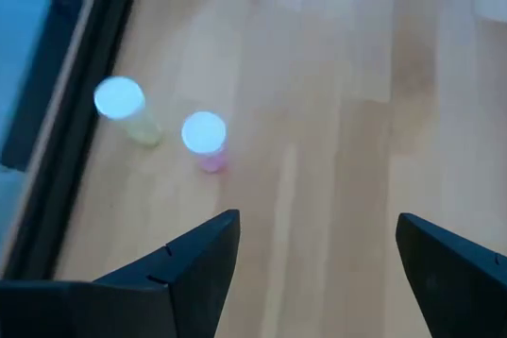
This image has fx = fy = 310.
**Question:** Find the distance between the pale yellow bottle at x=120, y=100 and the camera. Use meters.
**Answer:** Its depth is about 0.184 m.

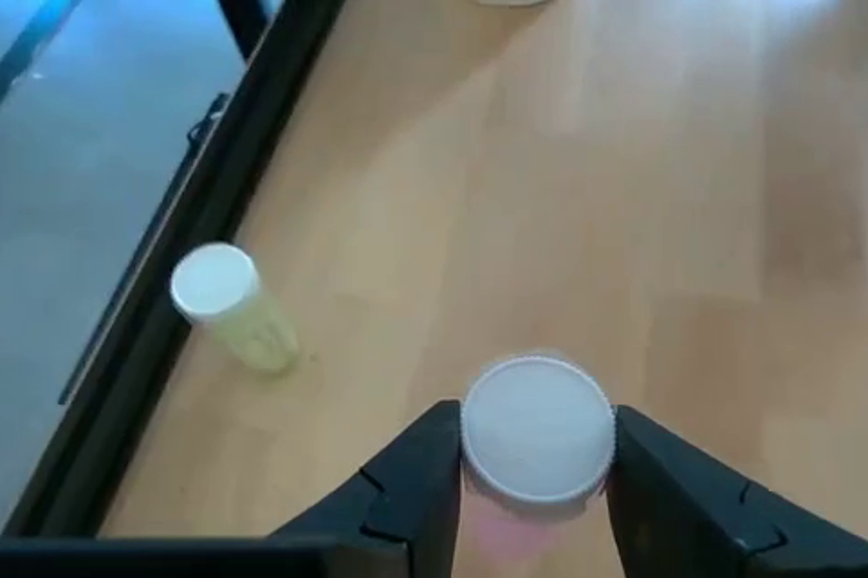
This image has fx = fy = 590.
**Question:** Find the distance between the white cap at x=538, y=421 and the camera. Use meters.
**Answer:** Its depth is about 0.098 m.

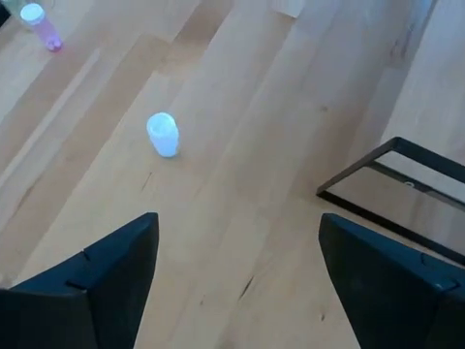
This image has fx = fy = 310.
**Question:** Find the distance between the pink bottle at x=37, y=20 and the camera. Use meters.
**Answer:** Its depth is about 0.394 m.

